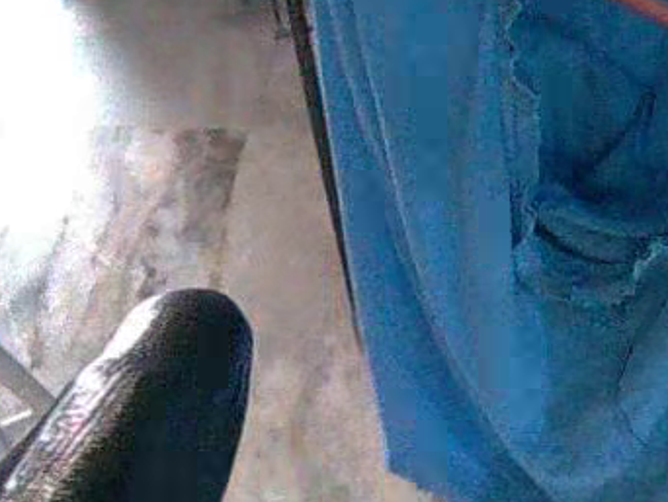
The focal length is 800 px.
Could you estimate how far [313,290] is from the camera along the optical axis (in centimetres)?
102.1

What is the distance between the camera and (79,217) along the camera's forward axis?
113.7 centimetres

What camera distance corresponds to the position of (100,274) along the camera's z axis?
42.21 inches

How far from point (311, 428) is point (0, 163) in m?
0.630

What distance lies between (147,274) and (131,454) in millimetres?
1015

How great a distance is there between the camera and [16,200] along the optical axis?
116.9 centimetres

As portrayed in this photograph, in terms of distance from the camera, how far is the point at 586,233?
0.315 m

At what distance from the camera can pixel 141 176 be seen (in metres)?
1.172

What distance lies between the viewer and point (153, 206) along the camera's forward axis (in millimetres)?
1135

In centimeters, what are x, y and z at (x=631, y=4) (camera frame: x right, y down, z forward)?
(9.8, -8.2, 25.6)

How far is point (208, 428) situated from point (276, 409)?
0.850 m

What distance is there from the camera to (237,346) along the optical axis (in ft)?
0.321

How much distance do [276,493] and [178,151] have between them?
1.794ft

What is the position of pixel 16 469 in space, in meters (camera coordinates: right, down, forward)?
(-0.026, 0.018, 0.069)

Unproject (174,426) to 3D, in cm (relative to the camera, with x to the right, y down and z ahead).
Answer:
(-1.5, 1.7, 7.9)

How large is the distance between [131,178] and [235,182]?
145mm

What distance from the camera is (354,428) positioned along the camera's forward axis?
2.943ft
